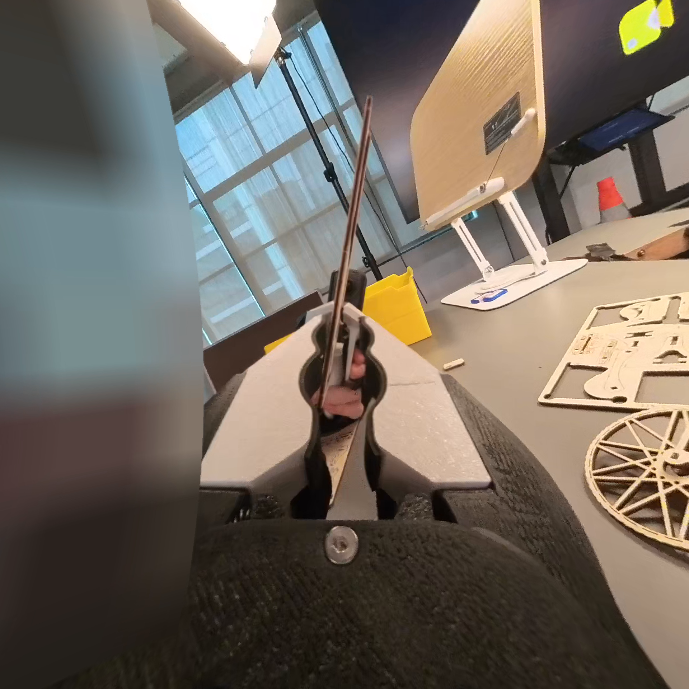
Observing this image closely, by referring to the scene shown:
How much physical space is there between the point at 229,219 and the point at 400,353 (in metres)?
3.270

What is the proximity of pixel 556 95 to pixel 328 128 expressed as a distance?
199.0 centimetres

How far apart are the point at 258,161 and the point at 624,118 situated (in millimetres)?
2624

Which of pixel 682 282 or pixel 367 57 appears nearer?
pixel 682 282

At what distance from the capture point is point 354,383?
11.19 inches

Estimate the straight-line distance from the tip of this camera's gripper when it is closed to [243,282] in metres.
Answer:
3.156

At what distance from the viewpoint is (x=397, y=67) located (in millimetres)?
1230

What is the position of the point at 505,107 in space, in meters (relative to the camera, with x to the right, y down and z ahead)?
(0.203, -0.299, 0.365)

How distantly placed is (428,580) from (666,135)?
387.8 cm

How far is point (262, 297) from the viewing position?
3.080 m

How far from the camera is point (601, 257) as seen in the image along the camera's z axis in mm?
419

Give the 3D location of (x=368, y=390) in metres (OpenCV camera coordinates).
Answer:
(0.009, 0.018, 0.111)

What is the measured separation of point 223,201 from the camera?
9.348 feet

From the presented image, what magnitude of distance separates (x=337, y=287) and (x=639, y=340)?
234 millimetres

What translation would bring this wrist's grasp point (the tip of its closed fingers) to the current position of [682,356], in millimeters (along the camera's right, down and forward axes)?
(221, 22, 36)

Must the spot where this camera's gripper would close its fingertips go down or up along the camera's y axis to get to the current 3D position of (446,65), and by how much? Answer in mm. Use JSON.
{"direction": "up", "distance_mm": 433}

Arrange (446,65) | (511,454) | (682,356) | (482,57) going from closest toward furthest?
1. (511,454)
2. (682,356)
3. (482,57)
4. (446,65)

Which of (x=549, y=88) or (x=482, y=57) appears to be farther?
(x=549, y=88)

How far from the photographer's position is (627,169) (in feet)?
7.302

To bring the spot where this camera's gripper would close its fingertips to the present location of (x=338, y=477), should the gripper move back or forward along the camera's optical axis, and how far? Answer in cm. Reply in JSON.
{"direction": "forward", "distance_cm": 8.6}

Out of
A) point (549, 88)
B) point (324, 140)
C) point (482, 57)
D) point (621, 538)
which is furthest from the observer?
point (324, 140)

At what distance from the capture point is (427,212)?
2.039 feet

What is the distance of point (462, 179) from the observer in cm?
48.1

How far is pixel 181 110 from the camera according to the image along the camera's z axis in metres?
2.634

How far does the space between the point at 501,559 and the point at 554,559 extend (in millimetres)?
12

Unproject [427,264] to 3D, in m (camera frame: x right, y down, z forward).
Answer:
(0.817, -0.785, 2.841)
